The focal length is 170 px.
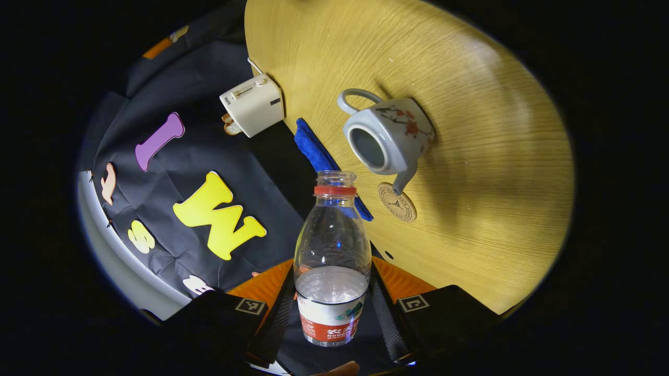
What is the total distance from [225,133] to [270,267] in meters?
0.668

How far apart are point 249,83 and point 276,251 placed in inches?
28.47

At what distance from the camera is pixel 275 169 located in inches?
22.77

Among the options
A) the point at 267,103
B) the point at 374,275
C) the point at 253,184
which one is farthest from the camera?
the point at 253,184

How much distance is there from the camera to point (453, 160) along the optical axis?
0.152 meters

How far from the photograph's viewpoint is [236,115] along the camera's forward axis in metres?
0.361

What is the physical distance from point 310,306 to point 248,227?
59.9cm

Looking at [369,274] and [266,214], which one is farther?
[266,214]

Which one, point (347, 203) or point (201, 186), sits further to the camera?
point (201, 186)

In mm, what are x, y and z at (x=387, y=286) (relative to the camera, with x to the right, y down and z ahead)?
(33, 67, 82)

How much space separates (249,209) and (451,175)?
2.062ft

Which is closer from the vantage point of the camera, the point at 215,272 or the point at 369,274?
the point at 369,274

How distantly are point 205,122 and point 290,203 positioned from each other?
20.63 inches

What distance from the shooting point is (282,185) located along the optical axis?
0.590 m

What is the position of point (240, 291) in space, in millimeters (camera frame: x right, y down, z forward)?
(-55, 67, 68)

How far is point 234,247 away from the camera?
1.898 ft

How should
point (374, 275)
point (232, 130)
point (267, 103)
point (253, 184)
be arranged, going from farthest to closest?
point (253, 184) → point (232, 130) → point (267, 103) → point (374, 275)

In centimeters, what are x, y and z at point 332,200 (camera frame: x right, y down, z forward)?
(-0.1, 0.8, 10.3)

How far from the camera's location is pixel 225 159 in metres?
0.514

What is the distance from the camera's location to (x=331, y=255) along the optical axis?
91 millimetres

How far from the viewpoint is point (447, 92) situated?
100 millimetres

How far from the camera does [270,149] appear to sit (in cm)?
56.5

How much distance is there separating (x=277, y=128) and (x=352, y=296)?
0.636 metres
